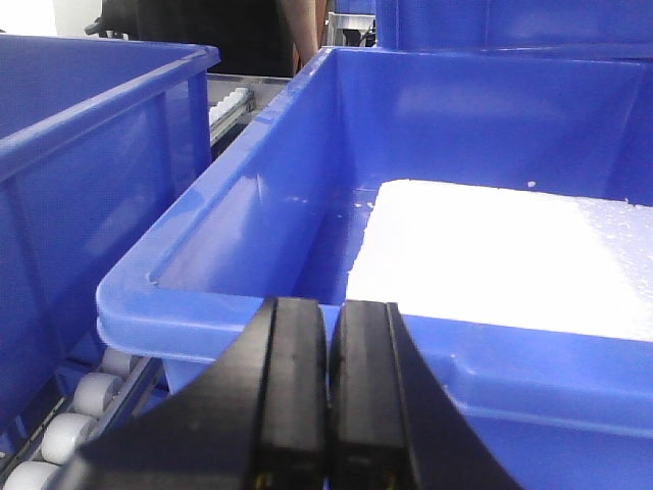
Next: pixel (516, 78) or the blue crate @ (307, 246), which is closer to the camera?
the blue crate @ (307, 246)
Next: pixel (126, 407) or pixel (331, 119), which is closer to the camera?
pixel (126, 407)
Give the depth of pixel (50, 100) relative to the camera.
~582 millimetres
What's the range from the camera to pixel (554, 177)?
~581 millimetres
